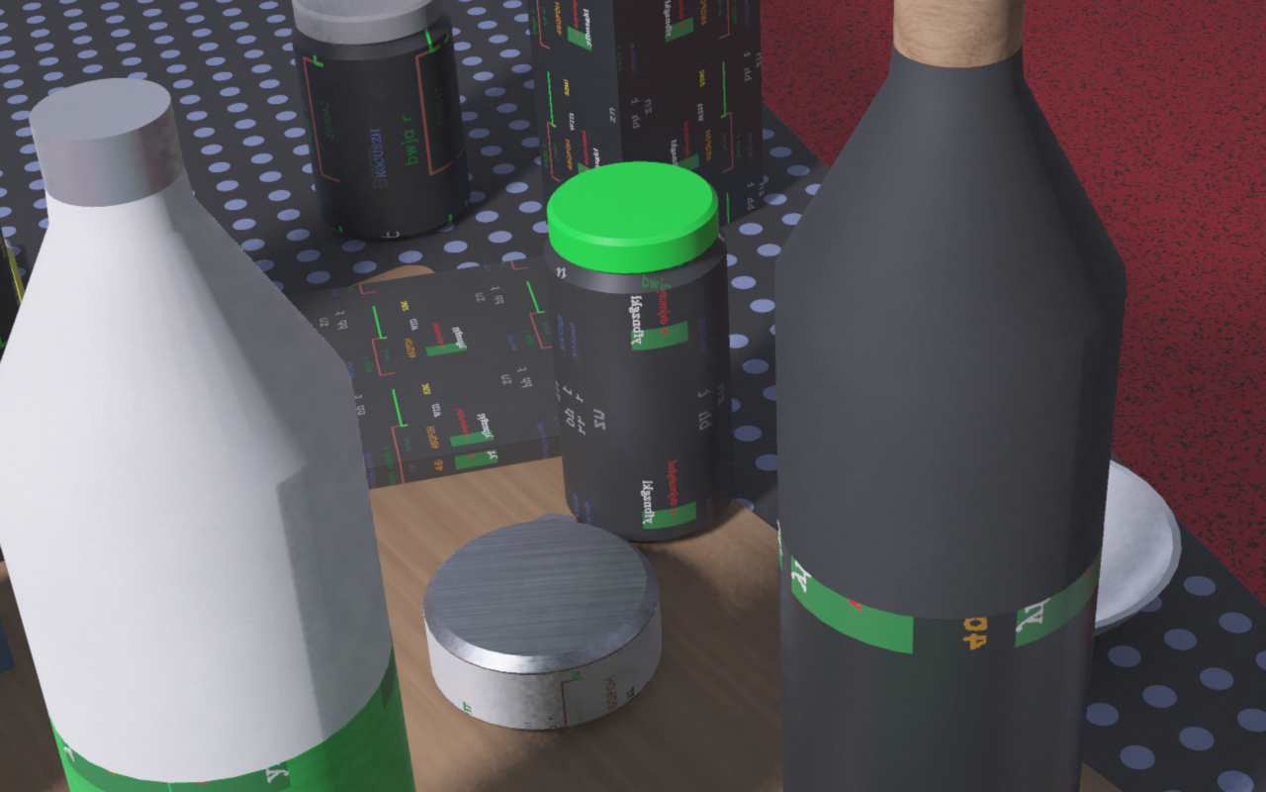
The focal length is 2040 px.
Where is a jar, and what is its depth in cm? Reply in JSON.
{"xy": [382, 115], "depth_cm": 98.0}
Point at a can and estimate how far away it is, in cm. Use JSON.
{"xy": [543, 625], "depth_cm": 71.5}
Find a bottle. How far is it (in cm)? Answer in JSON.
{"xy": [185, 489], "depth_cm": 44.6}
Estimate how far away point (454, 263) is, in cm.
100.3
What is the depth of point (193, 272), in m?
0.446
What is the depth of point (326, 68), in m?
0.971
